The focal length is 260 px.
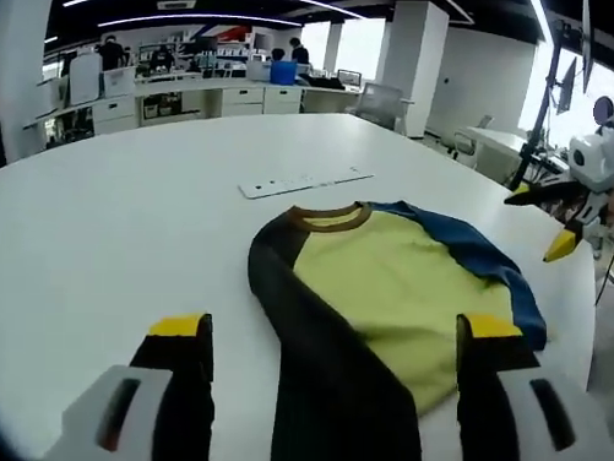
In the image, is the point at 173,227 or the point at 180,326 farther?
the point at 173,227

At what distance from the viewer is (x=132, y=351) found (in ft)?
0.594

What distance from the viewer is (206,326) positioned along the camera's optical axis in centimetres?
9.7

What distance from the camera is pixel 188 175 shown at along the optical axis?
464 millimetres

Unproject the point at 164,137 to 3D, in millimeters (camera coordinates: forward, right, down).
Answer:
(645, -426, -259)

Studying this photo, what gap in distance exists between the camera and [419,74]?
3.454 metres

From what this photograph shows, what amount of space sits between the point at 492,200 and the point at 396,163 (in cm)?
28.1

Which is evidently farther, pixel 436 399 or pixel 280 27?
pixel 280 27

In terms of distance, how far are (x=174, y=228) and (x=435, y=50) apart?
4.941 metres

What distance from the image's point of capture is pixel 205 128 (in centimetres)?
74.5

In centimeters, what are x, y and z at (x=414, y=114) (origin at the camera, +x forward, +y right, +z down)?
(391.6, 186.6, -201.3)

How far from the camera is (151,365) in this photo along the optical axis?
0.218ft

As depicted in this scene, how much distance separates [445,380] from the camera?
6.31 inches

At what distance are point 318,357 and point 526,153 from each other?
41.37 inches

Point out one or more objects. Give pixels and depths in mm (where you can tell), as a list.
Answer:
- soft yellow knit garment (380, 288): 281 mm
- smooth white round table (99, 227)

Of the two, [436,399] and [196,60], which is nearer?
[436,399]

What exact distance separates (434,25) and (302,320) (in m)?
4.983

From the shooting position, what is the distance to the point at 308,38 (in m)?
5.971
